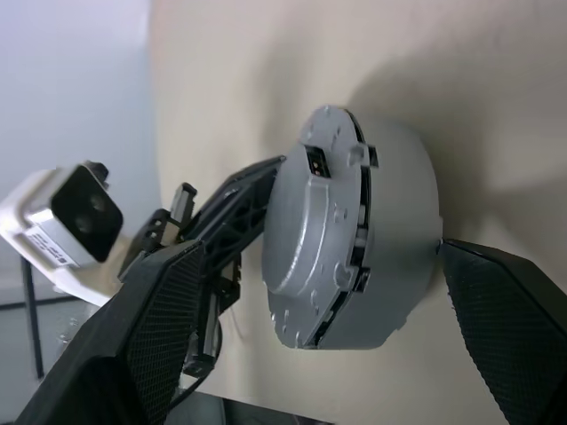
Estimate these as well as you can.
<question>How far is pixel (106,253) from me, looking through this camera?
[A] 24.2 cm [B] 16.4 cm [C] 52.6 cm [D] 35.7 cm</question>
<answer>B</answer>
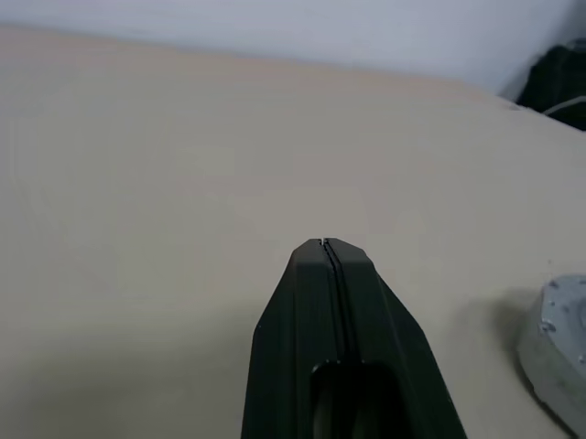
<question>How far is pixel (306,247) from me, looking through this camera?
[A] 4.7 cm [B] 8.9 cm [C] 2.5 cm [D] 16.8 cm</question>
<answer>B</answer>
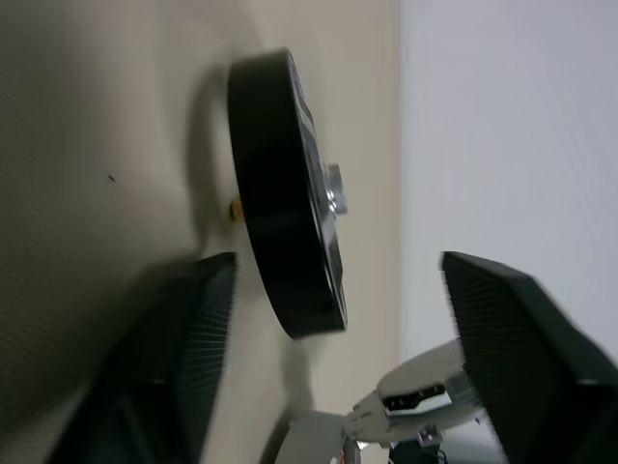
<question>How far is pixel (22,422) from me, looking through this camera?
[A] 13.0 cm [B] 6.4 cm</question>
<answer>B</answer>
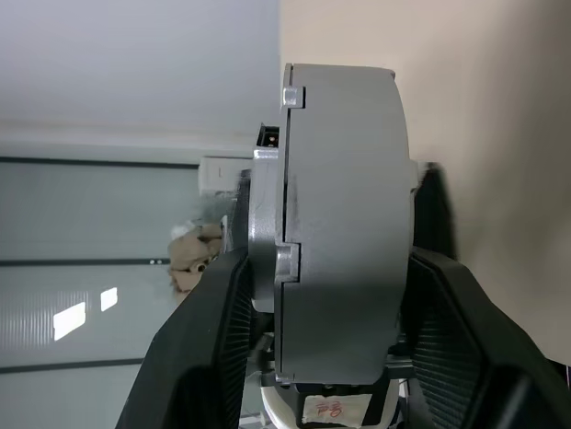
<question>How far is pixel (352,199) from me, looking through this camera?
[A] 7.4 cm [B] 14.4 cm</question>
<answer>A</answer>
